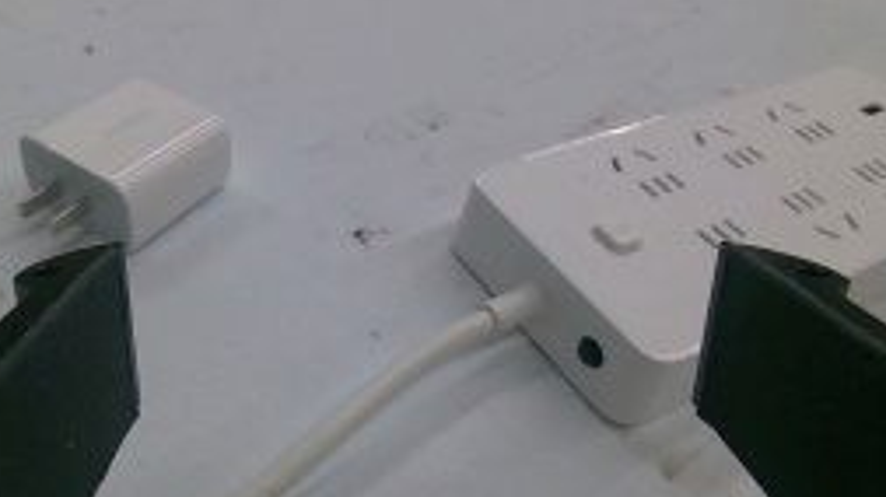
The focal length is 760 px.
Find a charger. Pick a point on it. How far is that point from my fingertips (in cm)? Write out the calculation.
Where the fingertips would meet: pixel (419, 322), depth ~ 11.2 cm
Charger: pixel (127, 162), depth ~ 23.2 cm
Forward = object depth - fingertip depth = 23.2 - 11.2 = 12.0 cm
Right of the fingertips ~ -7.8 cm
Down from the fingertips ~ -4.2 cm
Straight-line distance = sqrt(forward**2 + right**2 + down**2) = sqrt(12.0**2 + (-7.8)**2 + (-4.2)**2) = 14.9 cm
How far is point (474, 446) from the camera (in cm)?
20.1
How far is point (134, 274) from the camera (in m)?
0.23
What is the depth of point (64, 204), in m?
0.24
